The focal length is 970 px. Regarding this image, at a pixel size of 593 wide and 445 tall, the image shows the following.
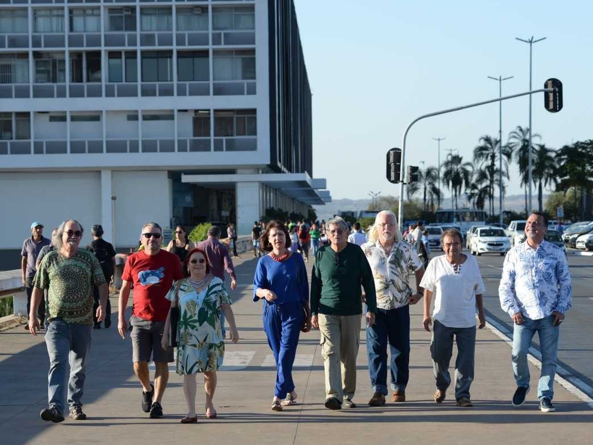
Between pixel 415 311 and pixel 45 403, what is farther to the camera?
pixel 415 311

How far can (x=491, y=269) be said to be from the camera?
35071 mm

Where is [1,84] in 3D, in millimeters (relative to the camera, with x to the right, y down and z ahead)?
(-18028, -8408, 59266)

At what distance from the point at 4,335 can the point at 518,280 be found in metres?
9.22

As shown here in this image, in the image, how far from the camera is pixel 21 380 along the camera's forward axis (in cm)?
1079

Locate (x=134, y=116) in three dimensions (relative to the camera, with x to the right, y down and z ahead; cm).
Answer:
(-992, -647, 5935)

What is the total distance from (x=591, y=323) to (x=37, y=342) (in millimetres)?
9250

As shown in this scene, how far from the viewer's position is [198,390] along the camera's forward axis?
10.1 metres

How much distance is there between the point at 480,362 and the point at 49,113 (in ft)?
167

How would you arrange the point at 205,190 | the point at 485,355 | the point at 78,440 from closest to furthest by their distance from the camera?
the point at 78,440, the point at 485,355, the point at 205,190

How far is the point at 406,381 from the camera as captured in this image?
9361mm

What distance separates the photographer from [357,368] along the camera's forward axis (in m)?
11.5

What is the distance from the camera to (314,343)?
47.0 ft

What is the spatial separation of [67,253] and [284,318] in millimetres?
2042

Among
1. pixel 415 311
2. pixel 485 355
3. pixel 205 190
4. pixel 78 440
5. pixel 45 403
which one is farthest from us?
pixel 205 190

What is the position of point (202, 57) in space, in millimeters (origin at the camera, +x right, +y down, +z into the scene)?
(-5719, -10008, 59019)

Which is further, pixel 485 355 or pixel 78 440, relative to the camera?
pixel 485 355

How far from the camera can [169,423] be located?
27.3 ft

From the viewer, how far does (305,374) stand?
11179 millimetres

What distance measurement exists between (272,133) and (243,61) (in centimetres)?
485

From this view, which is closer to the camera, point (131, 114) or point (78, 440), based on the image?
point (78, 440)

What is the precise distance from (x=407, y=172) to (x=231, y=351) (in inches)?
681

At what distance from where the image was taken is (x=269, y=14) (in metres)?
60.3
